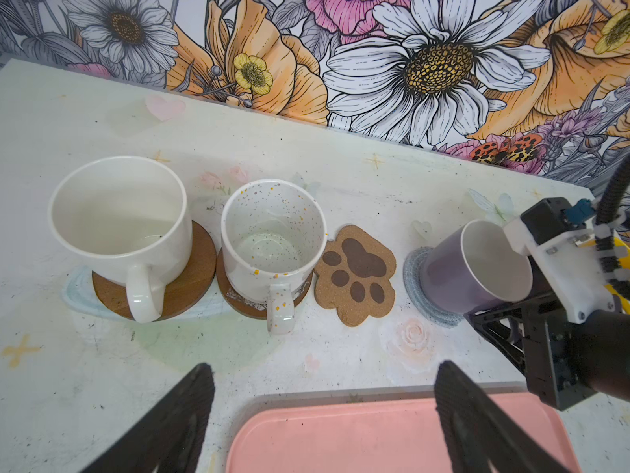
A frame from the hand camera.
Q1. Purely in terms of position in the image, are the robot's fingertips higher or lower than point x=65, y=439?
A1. Higher.

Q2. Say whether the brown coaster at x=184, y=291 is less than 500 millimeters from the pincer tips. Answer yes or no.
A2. Yes.

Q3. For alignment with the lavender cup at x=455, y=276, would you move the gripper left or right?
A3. Right.

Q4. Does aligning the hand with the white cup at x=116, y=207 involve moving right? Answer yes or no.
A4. No.

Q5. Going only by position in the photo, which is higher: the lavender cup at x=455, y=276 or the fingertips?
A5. The lavender cup at x=455, y=276.

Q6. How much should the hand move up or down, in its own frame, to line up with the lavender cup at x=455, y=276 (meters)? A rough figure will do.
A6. Down: 0.09 meters.

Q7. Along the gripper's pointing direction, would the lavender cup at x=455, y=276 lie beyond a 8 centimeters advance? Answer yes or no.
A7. Yes.

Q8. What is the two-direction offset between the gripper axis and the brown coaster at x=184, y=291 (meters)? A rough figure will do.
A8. Left: 0.14 meters, down: 0.09 meters.

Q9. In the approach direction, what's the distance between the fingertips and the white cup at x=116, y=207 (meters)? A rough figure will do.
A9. 0.15 meters.

